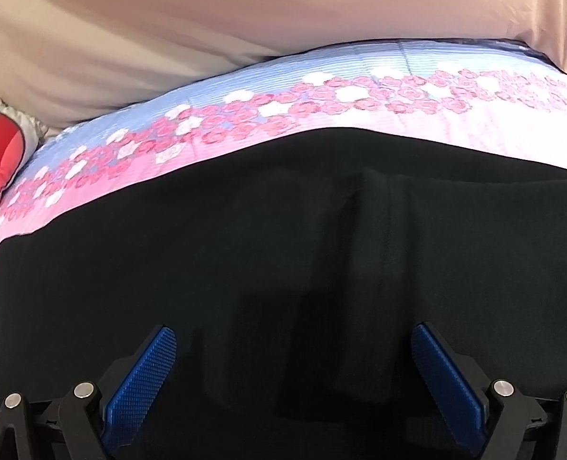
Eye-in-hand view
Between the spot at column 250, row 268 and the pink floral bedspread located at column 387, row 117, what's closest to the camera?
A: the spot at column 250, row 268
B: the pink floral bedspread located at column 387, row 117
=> A
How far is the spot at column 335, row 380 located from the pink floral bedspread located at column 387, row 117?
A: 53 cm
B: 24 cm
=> B
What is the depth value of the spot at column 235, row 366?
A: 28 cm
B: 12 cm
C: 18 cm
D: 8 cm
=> B
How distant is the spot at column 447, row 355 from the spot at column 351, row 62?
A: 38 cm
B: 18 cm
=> A
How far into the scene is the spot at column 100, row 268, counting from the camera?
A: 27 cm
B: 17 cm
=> B
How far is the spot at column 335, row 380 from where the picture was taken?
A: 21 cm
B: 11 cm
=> B
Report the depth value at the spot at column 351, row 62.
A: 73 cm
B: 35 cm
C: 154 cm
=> B
